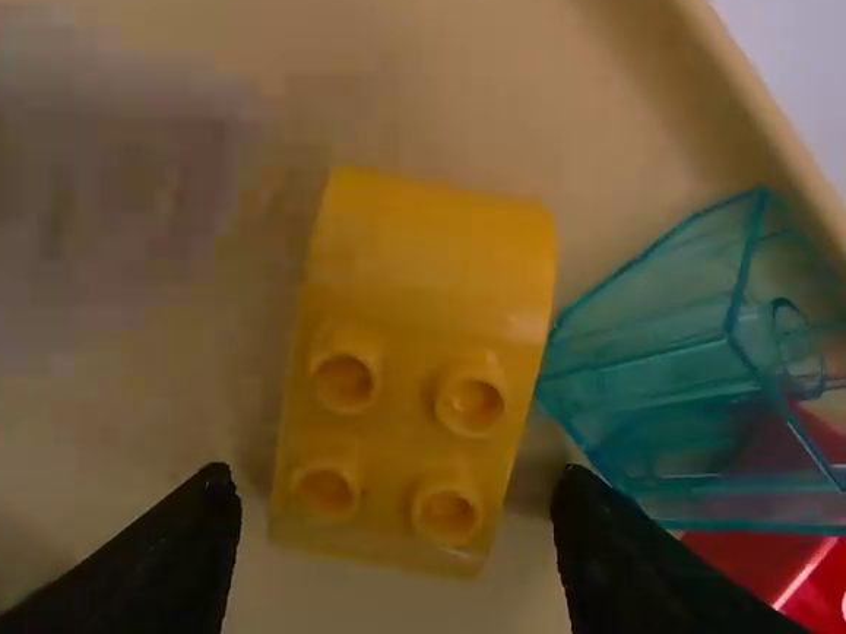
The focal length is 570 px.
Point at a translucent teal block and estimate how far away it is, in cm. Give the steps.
Pixel: (686, 373)
Edges: (691, 215), (691, 531)
Apparent size = 531 − 215 = 316 px
Real size ≈ 4.7 cm
Depth = focal length × real size / apparent size = 570 × 4.7 / 316 = 8.5 cm
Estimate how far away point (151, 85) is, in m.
0.084
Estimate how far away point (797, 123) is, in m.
0.081
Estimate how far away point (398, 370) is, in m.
0.071
